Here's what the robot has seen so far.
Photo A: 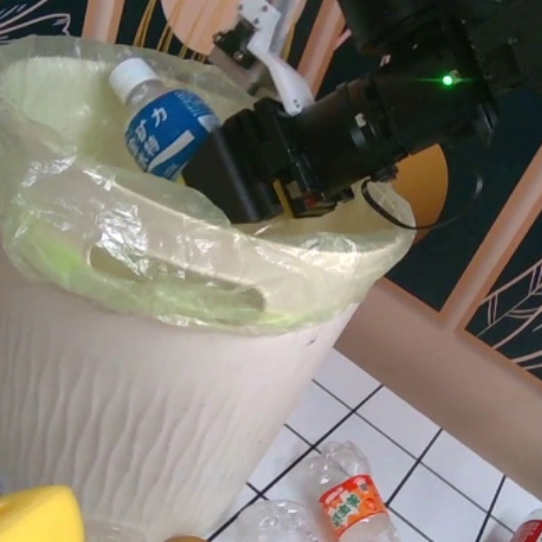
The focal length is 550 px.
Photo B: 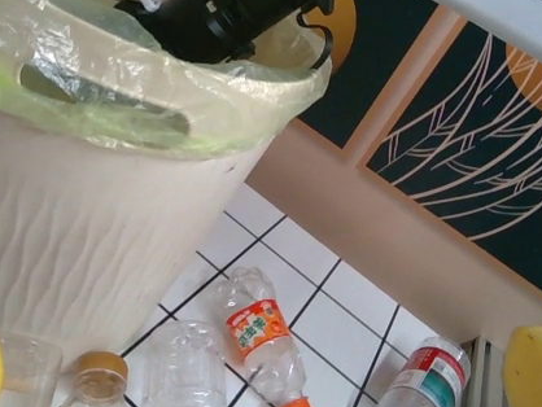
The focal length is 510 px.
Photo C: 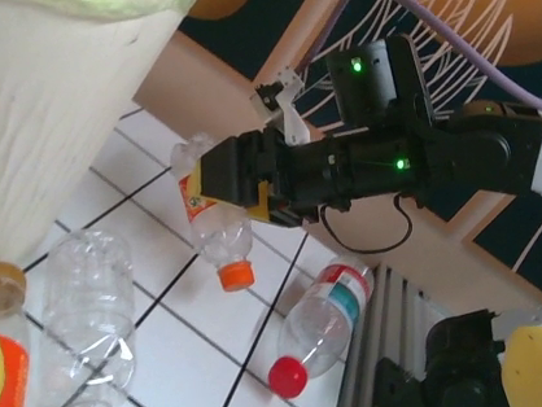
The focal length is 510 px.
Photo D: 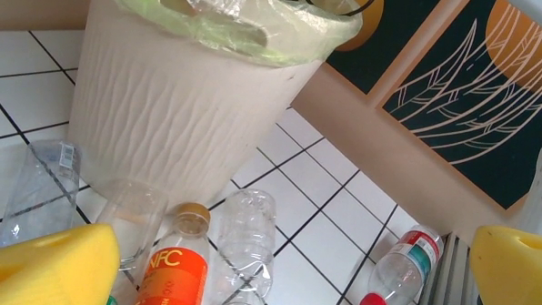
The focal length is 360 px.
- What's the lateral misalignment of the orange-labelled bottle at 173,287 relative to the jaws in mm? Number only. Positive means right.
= -104
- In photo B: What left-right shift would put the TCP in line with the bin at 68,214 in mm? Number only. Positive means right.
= -107
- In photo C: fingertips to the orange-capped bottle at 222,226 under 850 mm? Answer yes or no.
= Yes.
